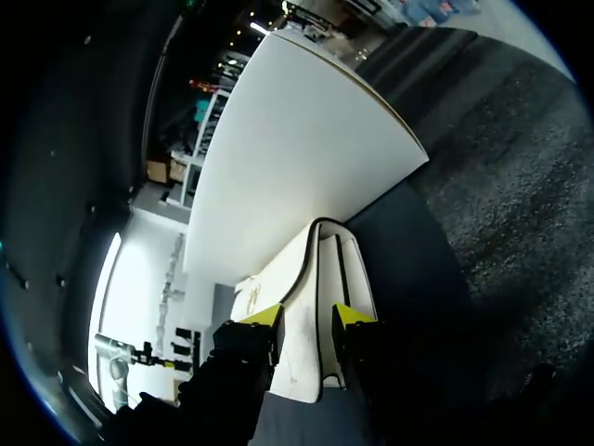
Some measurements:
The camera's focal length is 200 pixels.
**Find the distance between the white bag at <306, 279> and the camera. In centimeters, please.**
13.1

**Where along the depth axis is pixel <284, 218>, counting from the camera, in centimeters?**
18.6

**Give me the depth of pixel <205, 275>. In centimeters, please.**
30.5

